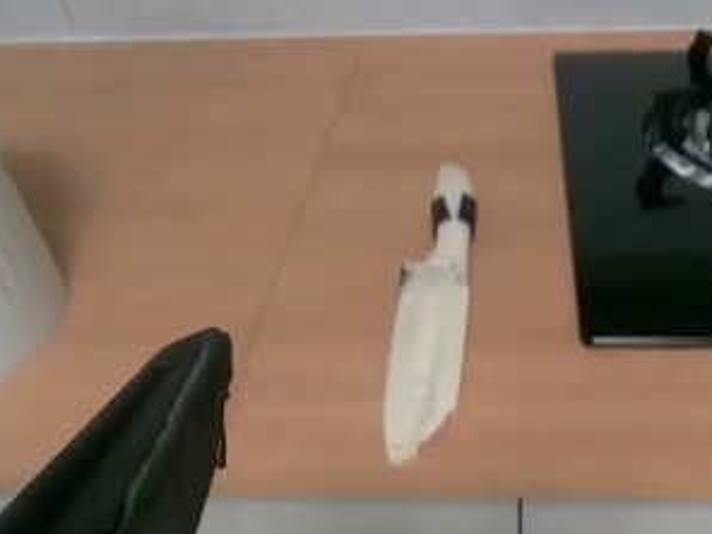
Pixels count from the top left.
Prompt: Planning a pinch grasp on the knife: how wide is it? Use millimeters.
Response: 42 mm.

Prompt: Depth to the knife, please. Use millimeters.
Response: 498 mm.

